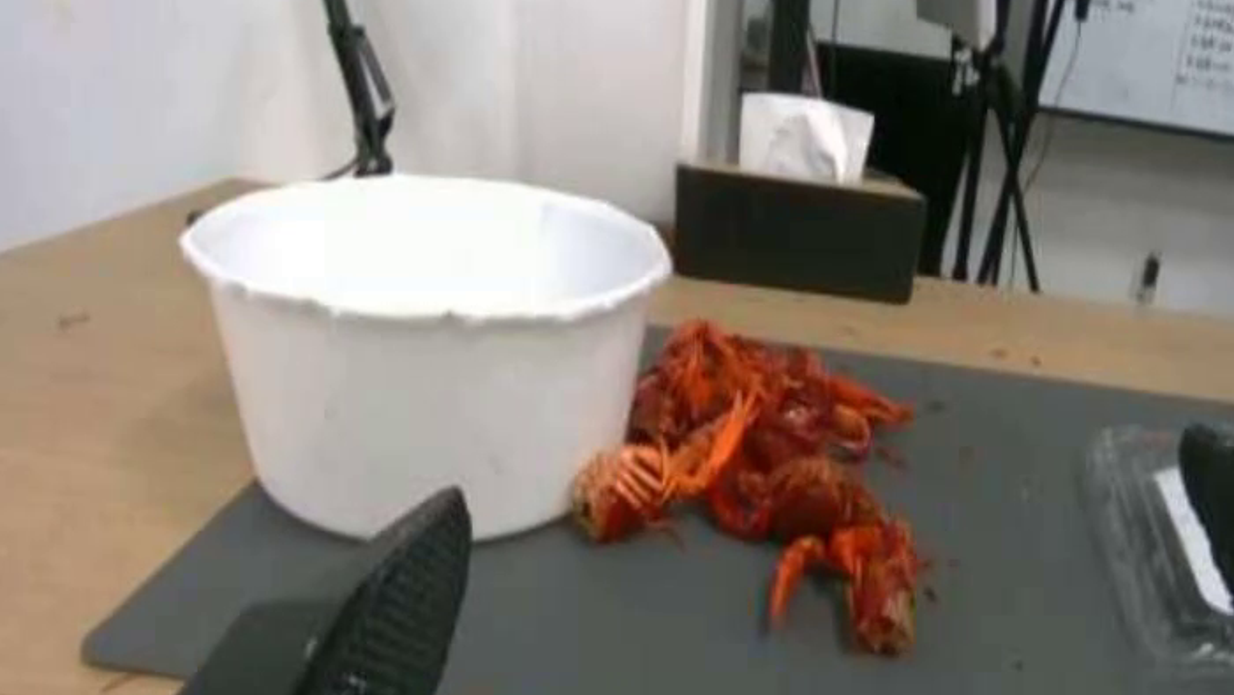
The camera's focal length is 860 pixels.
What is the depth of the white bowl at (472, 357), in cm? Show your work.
Actual size ~ 17.8 cm
Opposite edges: (227, 351), (637, 362)
Apparent size = sqrt((637 - 227)**2 + (362 - 351)**2) = 410 px
Distance from the camera = focal length * actual size / apparent size = 860 * 17.8 / 410 = 37.3 cm
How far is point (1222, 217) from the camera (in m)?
3.014
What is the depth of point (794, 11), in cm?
97.3
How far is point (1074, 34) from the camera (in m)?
2.549
